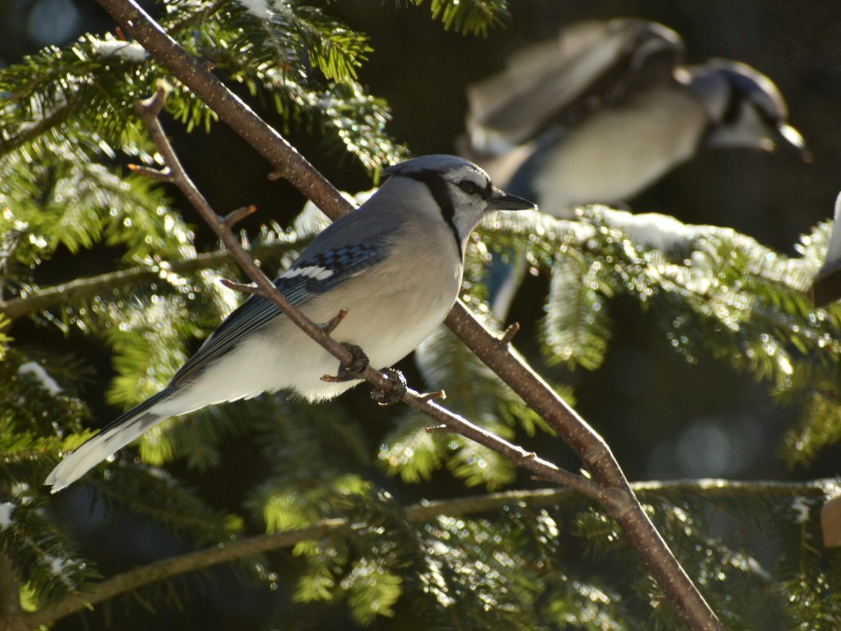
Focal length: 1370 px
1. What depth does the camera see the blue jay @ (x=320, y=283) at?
Roughly 63.7 cm
